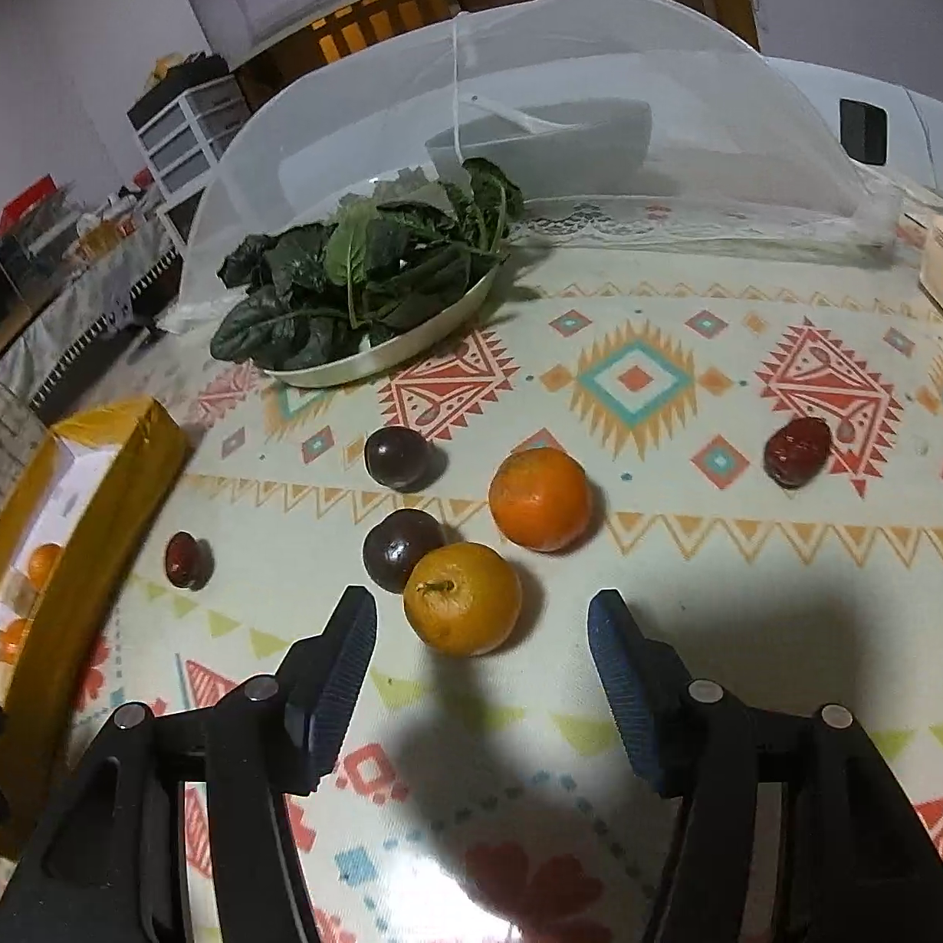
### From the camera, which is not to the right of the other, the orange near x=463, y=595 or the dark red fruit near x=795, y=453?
The orange

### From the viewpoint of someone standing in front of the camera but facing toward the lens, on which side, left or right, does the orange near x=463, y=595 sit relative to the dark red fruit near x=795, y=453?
Right

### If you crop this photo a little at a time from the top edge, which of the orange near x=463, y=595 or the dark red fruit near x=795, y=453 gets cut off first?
The dark red fruit

